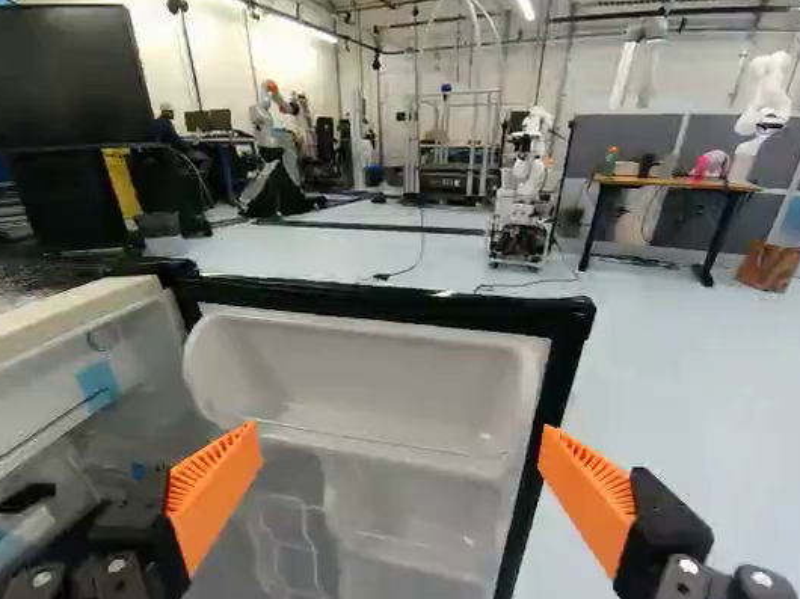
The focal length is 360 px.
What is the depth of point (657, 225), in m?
3.26
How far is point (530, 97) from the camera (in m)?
6.94
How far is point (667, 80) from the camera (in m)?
5.85
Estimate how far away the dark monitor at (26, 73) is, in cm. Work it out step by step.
Physical size ≈ 100.3 cm
Opposite edges: (24, 6), (30, 149)
Size in pixels = √((30 - 24)² + (149 - 6)²) = 143 px
Distance = focal length · physical size / size in pixels = 360 · 100.3 / 143 = 252.5 cm
